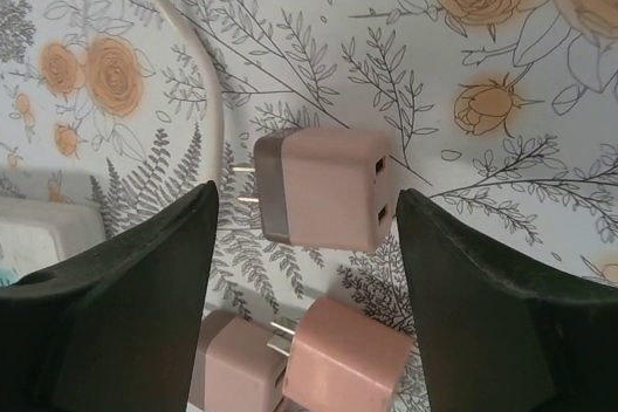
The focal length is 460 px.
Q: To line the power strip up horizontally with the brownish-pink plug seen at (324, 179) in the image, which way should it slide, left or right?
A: Right.
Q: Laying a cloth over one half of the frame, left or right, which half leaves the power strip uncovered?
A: Right.
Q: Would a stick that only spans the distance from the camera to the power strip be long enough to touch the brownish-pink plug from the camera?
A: Yes.
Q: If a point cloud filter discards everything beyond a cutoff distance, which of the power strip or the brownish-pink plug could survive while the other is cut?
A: The brownish-pink plug.
